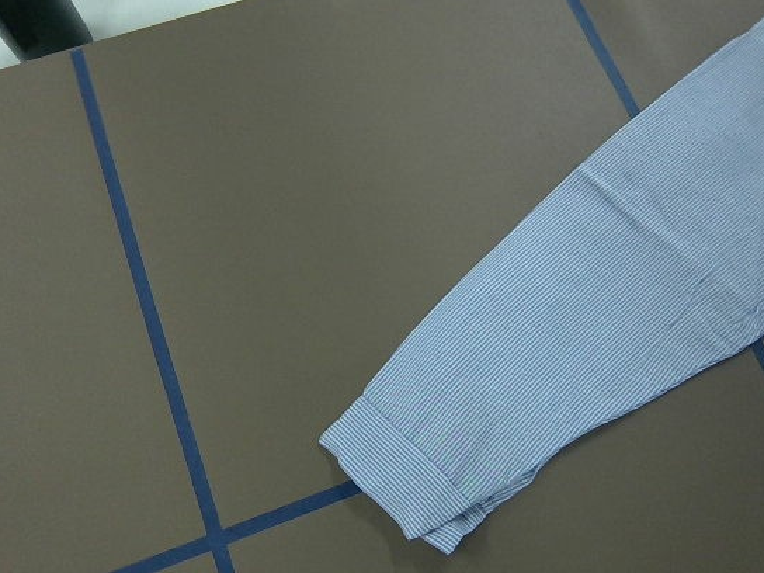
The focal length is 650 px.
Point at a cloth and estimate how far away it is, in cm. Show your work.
Location: (701, 226)
Edge pixels: (560, 185), (704, 368)
Apparent span = √((704 - 560)² + (368 - 185)²) = 233 px
True span ≈ 17.1 cm
Depth = focal length × true span / apparent span = 650 × 17.1 / 233 = 47.7 cm
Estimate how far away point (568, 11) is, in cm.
54.4
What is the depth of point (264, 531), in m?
0.43
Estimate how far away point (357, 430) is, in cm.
44.5
